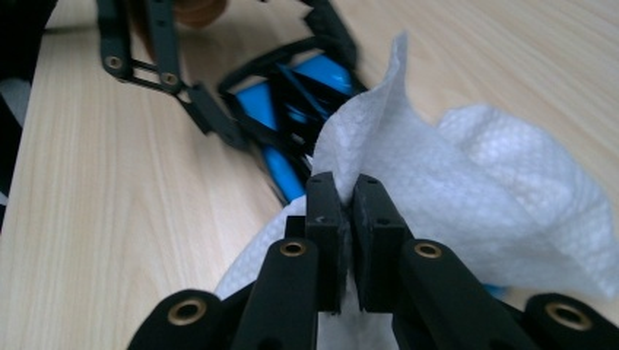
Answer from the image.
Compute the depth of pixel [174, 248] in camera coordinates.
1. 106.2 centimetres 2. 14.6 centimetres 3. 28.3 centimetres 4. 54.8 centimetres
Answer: 2
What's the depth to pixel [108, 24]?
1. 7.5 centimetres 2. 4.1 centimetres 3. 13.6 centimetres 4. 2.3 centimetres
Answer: 3
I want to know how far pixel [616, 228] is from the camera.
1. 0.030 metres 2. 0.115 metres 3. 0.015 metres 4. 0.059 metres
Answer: 2
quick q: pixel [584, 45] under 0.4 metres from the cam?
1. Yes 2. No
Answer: 1
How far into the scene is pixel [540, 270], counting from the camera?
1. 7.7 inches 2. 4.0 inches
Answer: 2
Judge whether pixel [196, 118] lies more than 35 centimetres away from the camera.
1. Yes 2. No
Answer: 2
